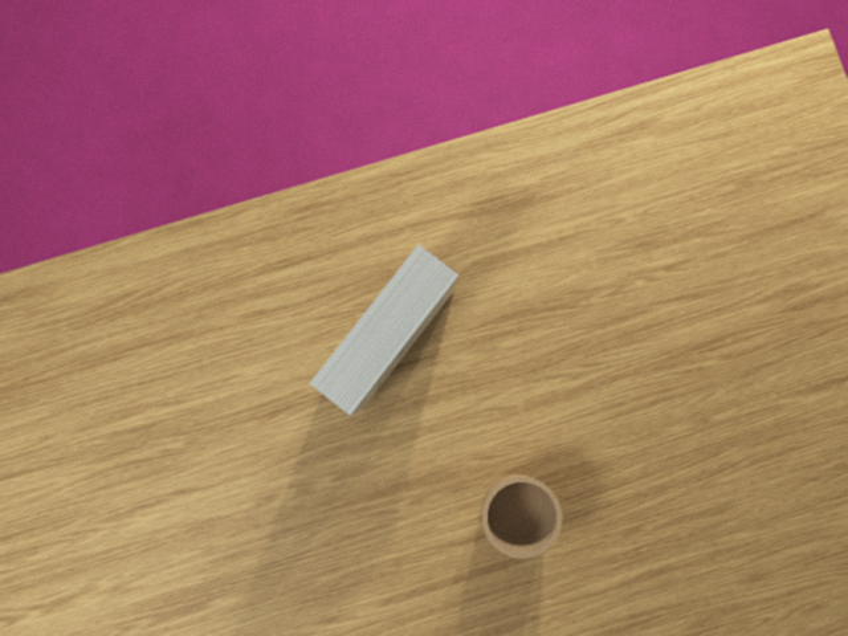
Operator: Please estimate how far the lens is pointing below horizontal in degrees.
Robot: 84 degrees.
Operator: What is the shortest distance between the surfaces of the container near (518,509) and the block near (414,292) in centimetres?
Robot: 13.7 centimetres.
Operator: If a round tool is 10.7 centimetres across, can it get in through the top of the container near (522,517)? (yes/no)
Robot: No.
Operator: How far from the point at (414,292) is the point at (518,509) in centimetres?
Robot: 23.5 centimetres.
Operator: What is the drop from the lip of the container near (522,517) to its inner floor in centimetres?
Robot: 4.5 centimetres.
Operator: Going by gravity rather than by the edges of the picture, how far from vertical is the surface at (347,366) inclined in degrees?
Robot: 90 degrees.
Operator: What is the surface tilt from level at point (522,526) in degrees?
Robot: 1 degree.
